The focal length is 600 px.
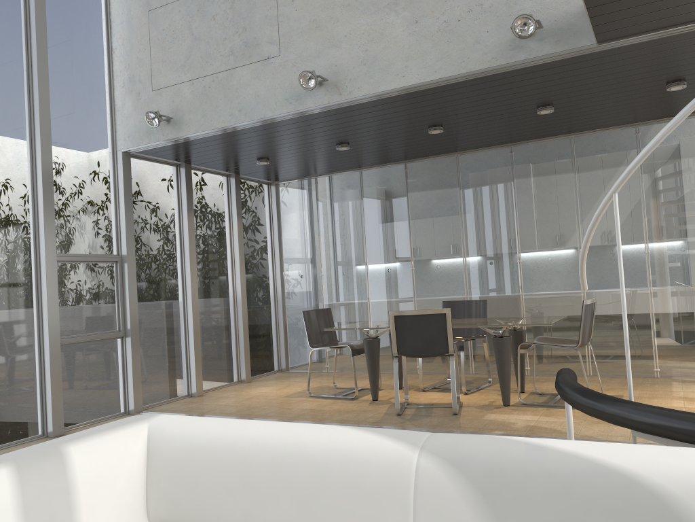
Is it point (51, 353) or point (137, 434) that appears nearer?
point (137, 434)

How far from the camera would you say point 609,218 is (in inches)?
258

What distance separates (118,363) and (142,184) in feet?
6.33

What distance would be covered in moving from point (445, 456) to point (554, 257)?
5.57 metres

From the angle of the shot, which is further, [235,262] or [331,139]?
[235,262]

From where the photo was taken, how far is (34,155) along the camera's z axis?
5.40 meters

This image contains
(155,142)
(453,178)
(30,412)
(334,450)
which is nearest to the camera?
(334,450)

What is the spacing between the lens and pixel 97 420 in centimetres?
582

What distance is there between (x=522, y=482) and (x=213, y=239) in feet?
20.9

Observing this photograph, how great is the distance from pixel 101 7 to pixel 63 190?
2.04 m

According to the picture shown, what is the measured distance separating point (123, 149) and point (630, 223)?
17.7 feet

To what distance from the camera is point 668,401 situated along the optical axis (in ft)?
17.1

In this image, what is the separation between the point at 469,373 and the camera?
7.31m

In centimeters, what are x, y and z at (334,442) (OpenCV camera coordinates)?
(-4, 57, 188)

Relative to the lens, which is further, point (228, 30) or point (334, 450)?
point (228, 30)

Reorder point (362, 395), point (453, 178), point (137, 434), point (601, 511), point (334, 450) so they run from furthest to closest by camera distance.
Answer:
point (453, 178) > point (362, 395) > point (137, 434) > point (334, 450) > point (601, 511)

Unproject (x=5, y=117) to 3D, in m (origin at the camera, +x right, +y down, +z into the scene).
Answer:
(-2.97, -1.24, 5.22)

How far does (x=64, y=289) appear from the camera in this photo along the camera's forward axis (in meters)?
5.61

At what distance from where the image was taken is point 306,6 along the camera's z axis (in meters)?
5.15

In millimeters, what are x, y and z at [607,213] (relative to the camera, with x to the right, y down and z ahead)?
(2836, -515, 6576)

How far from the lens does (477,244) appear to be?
726 centimetres

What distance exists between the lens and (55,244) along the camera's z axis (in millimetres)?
5441

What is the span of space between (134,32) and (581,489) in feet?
20.0
